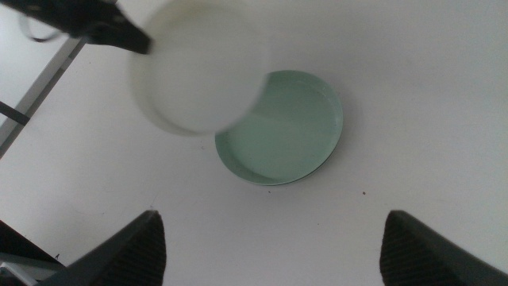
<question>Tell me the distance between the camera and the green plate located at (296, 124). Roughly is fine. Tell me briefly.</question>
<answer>About 52 cm from the camera.</answer>
